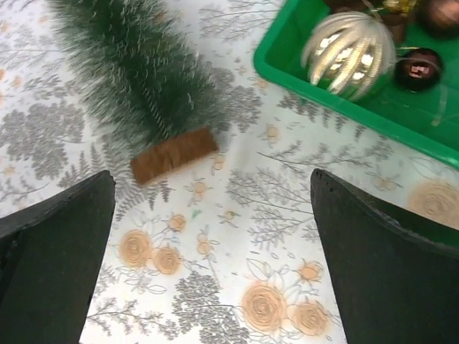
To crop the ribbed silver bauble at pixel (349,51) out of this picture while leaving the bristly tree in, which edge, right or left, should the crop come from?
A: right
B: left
A: right

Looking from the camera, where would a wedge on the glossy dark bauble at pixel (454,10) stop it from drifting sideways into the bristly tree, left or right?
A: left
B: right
A: left

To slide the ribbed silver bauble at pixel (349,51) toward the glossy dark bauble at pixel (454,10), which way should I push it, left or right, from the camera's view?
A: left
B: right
B: right

